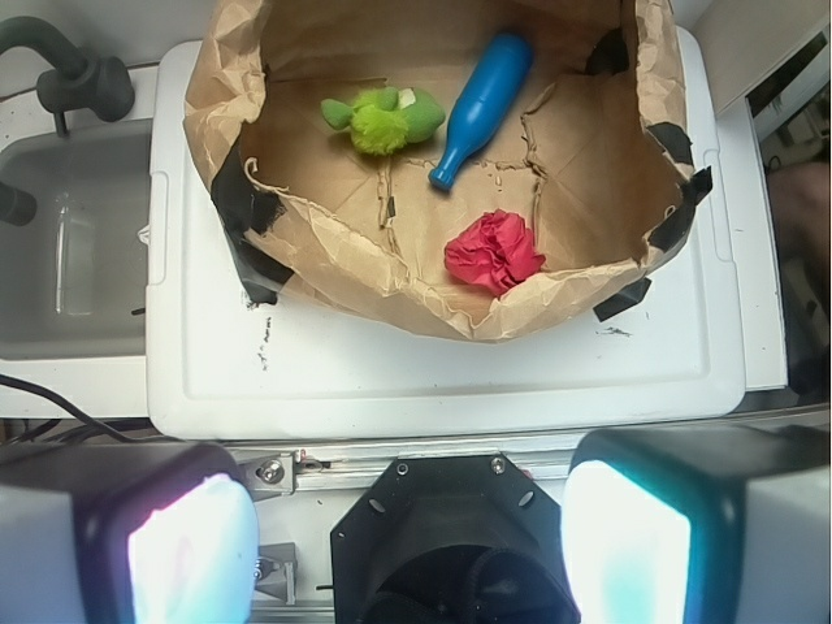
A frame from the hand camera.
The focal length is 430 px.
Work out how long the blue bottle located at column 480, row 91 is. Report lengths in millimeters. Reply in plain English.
The physical length of the blue bottle located at column 480, row 91 comes to roughly 118 mm.
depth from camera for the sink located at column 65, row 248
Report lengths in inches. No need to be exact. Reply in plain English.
From the viewpoint of this photo, the sink located at column 65, row 248 is 13 in away.
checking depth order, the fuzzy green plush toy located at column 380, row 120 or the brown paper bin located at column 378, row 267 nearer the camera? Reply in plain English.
The fuzzy green plush toy located at column 380, row 120 and the brown paper bin located at column 378, row 267 differ in depth, and the closer of them is the brown paper bin.
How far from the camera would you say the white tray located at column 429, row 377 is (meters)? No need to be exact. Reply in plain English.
The white tray located at column 429, row 377 has a depth from the camera of 0.29 m.
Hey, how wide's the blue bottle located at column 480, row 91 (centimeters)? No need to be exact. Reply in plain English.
The span of the blue bottle located at column 480, row 91 from edge to edge is 3 cm.
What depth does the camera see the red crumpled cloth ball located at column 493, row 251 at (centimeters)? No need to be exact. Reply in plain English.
The z-distance from the camera to the red crumpled cloth ball located at column 493, row 251 is 26 cm.
